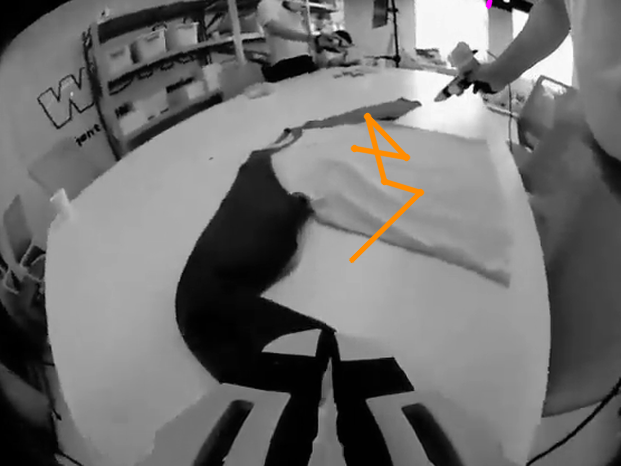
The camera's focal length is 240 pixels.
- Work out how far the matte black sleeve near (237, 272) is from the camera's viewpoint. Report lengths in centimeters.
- 21.2 centimetres.
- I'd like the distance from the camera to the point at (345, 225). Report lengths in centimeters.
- 25.6 centimetres.
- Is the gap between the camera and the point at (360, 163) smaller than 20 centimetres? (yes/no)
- No.
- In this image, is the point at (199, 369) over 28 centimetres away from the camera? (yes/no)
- No.
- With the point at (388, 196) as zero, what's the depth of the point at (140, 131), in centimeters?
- 116.0 centimetres.
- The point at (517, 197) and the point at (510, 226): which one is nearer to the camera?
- The point at (510, 226).
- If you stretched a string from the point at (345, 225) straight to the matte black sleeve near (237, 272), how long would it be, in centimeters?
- 12.4 centimetres.
